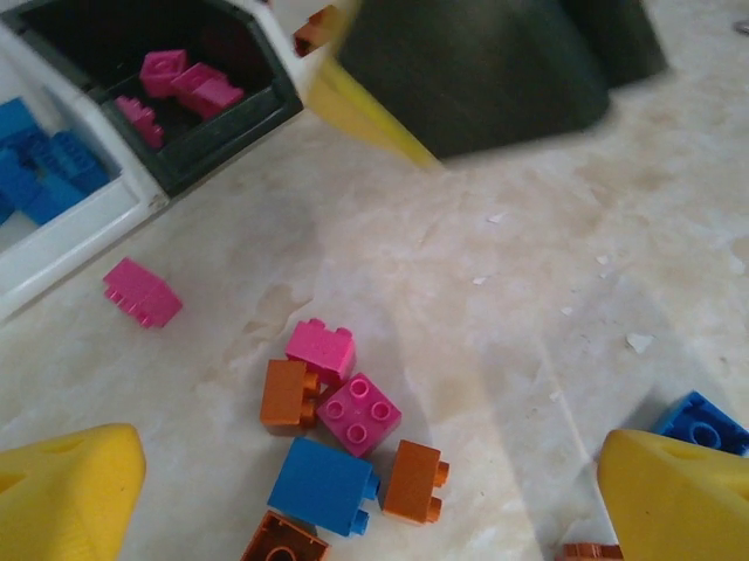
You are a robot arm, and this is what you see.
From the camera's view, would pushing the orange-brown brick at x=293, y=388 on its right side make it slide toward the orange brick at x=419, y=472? no
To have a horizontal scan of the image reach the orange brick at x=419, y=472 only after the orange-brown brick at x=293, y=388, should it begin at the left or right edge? left
